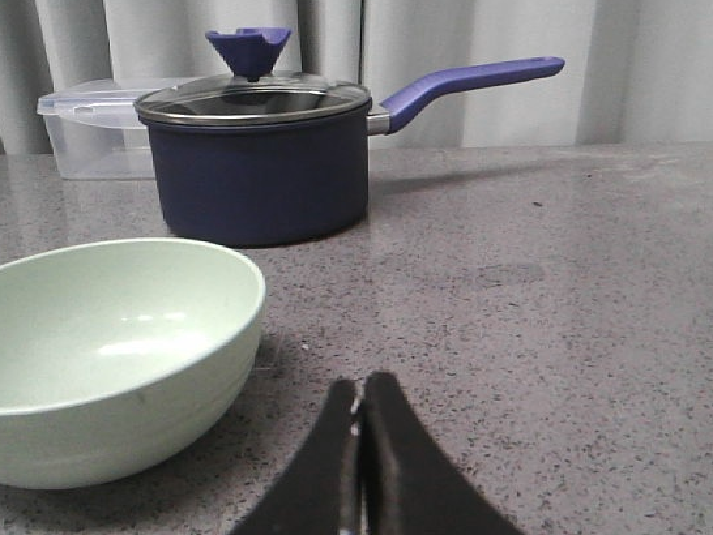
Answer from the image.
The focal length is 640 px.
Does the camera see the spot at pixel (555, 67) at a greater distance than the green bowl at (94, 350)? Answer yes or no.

yes

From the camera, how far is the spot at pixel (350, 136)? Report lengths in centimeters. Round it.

44 cm from the camera.

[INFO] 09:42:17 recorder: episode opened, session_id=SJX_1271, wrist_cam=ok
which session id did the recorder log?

The recorder logged session id SJX_1271.

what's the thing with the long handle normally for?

It's a cooking pot, normally used for heating or boiling food on a stove.

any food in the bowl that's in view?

No, the part of the bowl in view looks empty.

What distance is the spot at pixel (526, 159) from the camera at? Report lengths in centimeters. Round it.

Roughly 63 cm from the viewpoint.

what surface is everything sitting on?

A speckled grey-brown countertop

